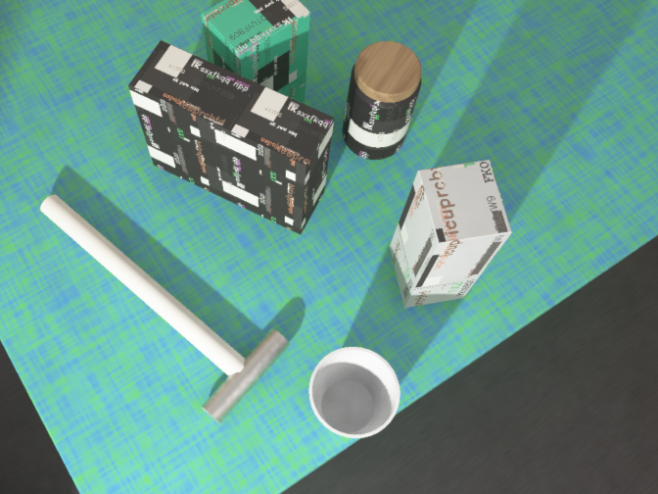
**Estimate how far from the lens point (x=94, y=480) is. Give it in cm. Tell me briefly.**
Around 73.4 cm.

**Looking at this photo, what's the depth of point (x=473, y=366), in cm? Tell me briefly.**
146.0 cm from the camera.

**Looking at this photo, what's the depth of the box at (x=447, y=232), in cm? Tell me briefly.**
65.8 cm.

